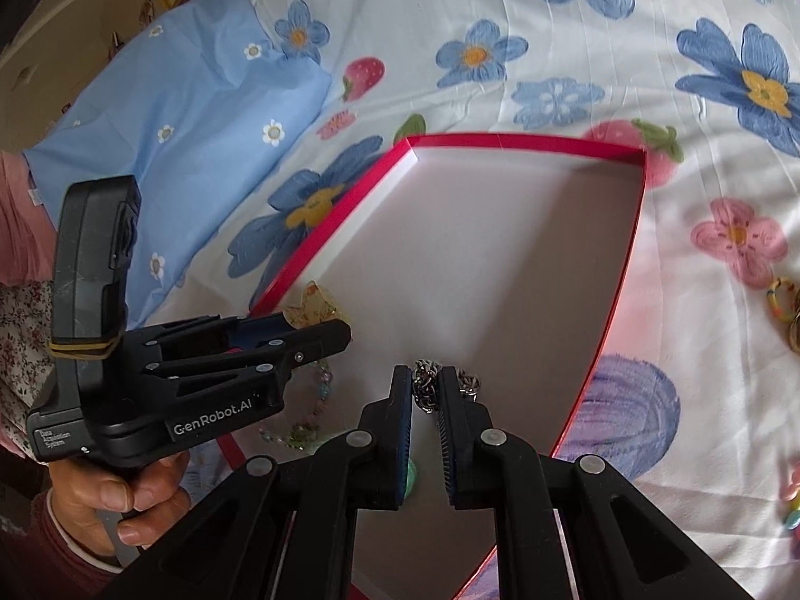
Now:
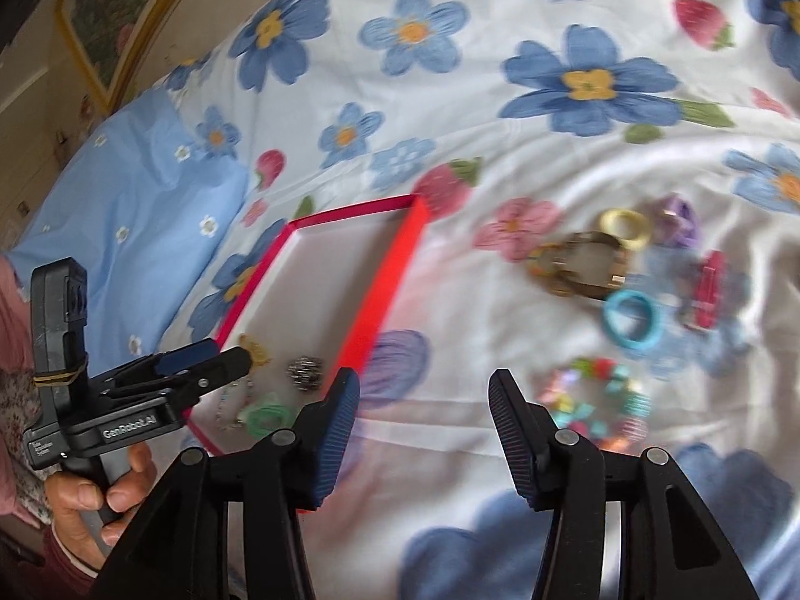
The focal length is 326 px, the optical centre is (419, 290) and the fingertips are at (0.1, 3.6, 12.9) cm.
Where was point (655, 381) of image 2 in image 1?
out of view
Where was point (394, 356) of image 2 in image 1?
[622, 403]
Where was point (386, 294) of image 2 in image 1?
[618, 293]
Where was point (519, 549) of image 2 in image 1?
out of view
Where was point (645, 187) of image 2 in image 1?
out of view
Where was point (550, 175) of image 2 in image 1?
[764, 186]
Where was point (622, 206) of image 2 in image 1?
out of view
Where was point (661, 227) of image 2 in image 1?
out of view
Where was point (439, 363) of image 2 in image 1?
[690, 428]
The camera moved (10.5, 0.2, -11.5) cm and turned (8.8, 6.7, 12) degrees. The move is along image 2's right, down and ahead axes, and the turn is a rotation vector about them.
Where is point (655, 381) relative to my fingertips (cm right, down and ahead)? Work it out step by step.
In image 1: out of view, so can't triangulate
Depth by eye: about 14.2 cm
Right of the camera: about 13.2 cm
Down from the camera: about 5.0 cm
From the fingertips = (right, down, depth) - fingertips = (13.2, 5.0, 14.2) - (0.1, 3.6, 12.9) = (13.1, 1.4, 1.3) cm
Between the fingers? no
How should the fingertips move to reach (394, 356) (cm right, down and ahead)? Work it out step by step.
In image 1: (622, 403)
Lens distortion: too large to triangulate
Depth by eye: about 23.5 cm
Right of the camera = (x - centre x) * depth / focal length = (394 - 419) * 23.5 / 326 = -1.8 cm
Down from the camera = (y - centre y) * depth / focal length = (356 - 290) * 23.5 / 326 = 4.8 cm
From the fingertips = (right, down, depth) - fingertips = (-1.8, 4.8, 23.5) - (0.1, 3.6, 12.9) = (-1.9, 1.2, 10.6) cm
Between the fingers? no
